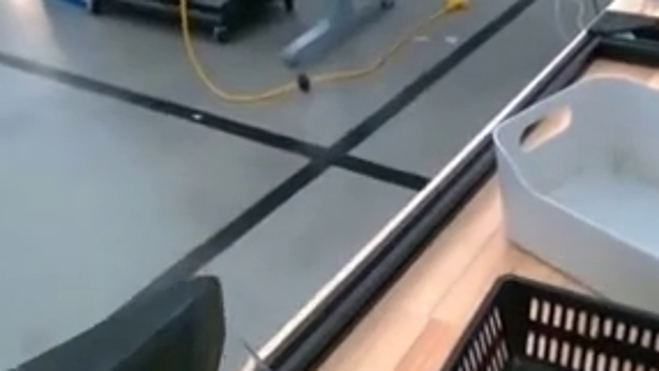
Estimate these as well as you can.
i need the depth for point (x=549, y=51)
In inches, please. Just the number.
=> 108.1
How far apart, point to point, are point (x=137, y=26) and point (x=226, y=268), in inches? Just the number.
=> 69.9
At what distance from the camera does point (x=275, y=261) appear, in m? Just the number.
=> 1.891
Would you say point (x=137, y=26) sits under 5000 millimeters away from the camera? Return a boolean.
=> True
